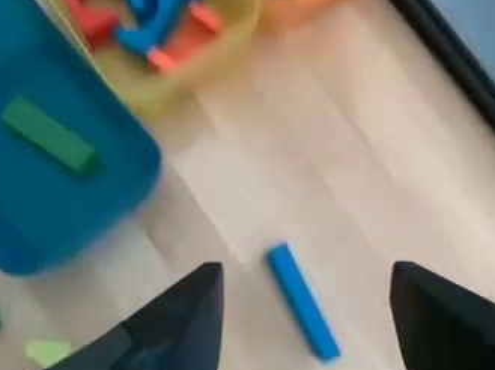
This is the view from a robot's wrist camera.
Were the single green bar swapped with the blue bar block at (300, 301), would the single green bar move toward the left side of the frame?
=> no
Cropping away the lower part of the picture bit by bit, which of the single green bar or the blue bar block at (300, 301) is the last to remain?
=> the single green bar
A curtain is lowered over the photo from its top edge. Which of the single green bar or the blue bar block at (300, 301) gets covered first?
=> the single green bar
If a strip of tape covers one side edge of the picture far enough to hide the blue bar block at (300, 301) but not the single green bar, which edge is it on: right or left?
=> right
